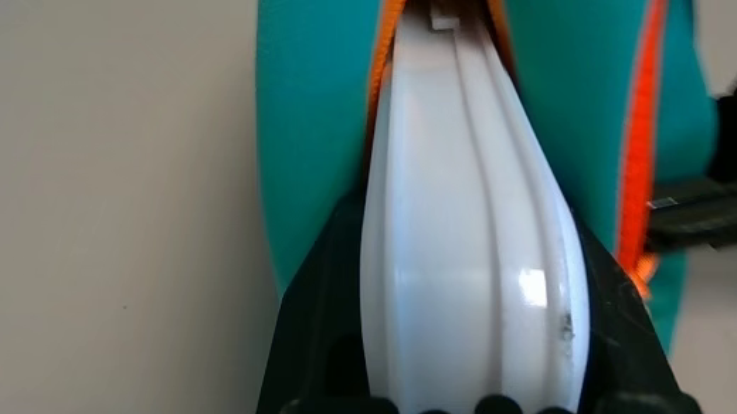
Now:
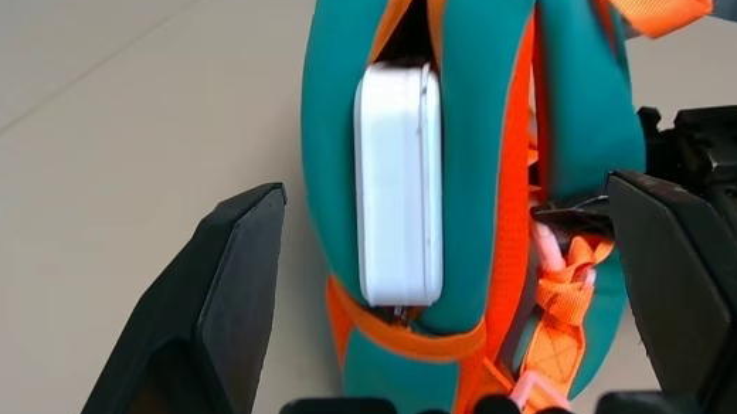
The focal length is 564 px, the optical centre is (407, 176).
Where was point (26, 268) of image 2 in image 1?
out of view
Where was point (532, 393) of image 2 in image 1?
out of view
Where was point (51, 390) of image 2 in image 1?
out of view
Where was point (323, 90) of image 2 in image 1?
moved
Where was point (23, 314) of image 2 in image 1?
out of view
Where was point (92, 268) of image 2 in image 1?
out of view
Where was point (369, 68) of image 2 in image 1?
moved
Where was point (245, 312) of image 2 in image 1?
on the gripper
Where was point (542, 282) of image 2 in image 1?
hidden
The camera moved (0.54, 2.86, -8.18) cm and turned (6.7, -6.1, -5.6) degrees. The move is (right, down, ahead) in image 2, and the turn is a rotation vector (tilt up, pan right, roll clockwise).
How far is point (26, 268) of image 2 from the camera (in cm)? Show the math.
In image 1: out of view, so can't triangulate
Depth by eye ≈ 33.3 cm
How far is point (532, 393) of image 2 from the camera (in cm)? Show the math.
In image 1: out of view, so can't triangulate
Depth by eye ≈ 24.0 cm
